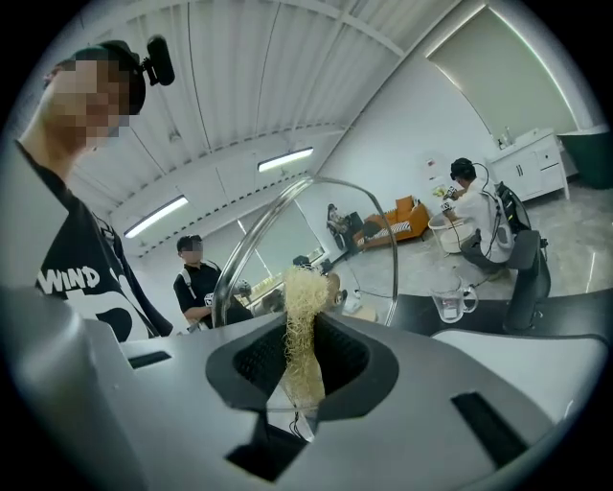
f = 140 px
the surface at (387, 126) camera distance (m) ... 2.03
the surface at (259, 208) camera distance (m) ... 3.97
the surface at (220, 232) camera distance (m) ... 3.59
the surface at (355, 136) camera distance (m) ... 2.68
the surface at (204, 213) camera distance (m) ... 3.09
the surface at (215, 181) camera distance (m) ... 2.37
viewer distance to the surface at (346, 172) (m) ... 3.44
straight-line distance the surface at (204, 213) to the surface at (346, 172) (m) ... 3.70
